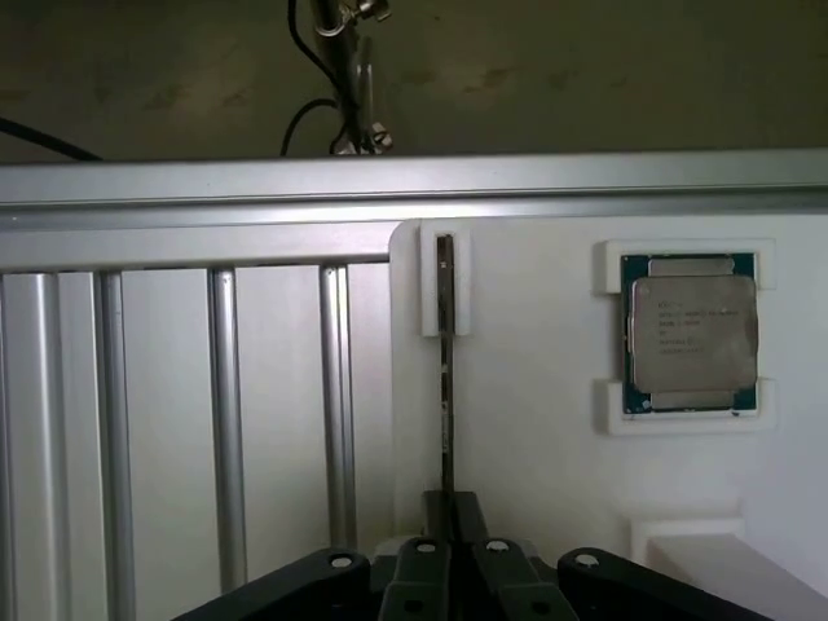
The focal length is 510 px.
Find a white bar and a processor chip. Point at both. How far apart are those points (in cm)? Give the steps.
White bar: pixel (164, 303), depth ≈ 18.0 cm
Processor chip: pixel (691, 329), depth ≈ 16.4 cm
Gap in the image plane ≈ 17.9 cm
Depth gap = 18.0 - 16.4 = 1.6 cm
Straight-line distance = √(gap in the image plane² + depth gap²) = √(17.9² + 1.6²) = 18.0 cm
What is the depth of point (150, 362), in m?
0.179
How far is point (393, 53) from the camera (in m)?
1.053
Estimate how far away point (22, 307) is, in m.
0.177
